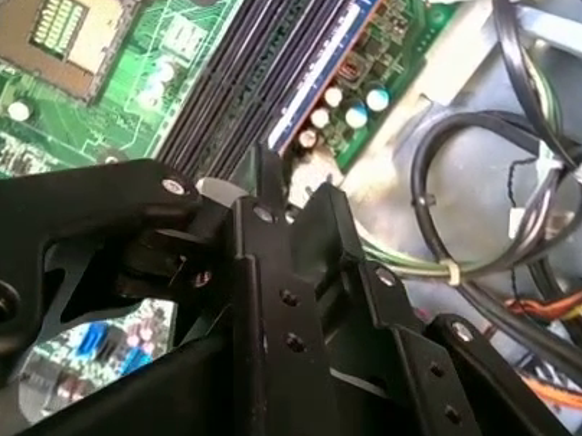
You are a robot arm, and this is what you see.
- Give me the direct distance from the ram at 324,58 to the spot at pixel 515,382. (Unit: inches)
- ~4.6in
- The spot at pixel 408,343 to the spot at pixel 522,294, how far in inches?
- ~7.4in
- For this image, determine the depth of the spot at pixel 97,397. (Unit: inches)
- ~2.7in
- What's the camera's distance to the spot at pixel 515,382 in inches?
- ~4.2in
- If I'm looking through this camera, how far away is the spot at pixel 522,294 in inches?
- ~10.4in
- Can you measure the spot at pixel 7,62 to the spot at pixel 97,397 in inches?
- ~6.7in
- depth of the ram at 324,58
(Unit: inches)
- ~7.3in
